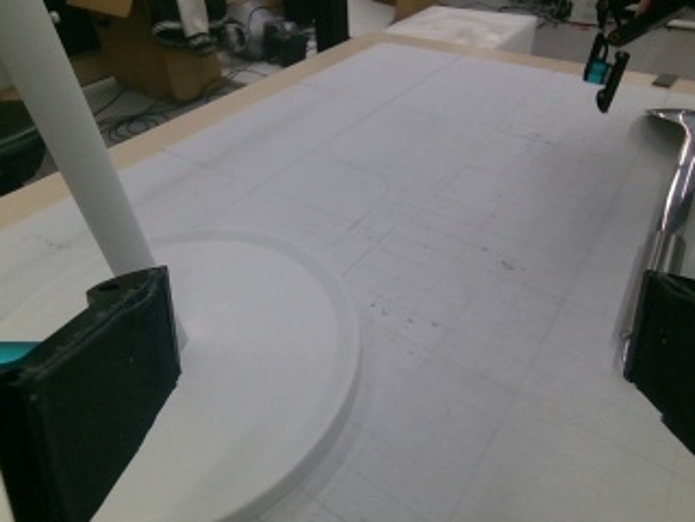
What is the direct line distance between the utensil near (680,185) and the pole near (66,140)?
(1) 16.5 inches (2) 7.7 inches
Answer:
(1)
Find the depth of the surface at (137,81).
(1) 58.1 inches (2) 129.2 inches (3) 86.7 inches (4) 192.5 inches
Answer:
(3)
Please tell me the depth of the pole near (66,140) as seen from the camera.
(1) 10.0 inches (2) 6.8 inches
Answer:
(2)
How far back from the lens is the surface at (615,203)?
(1) 6.8 inches (2) 62.9 inches (3) 14.2 inches (4) 29.9 inches
Answer:
(3)
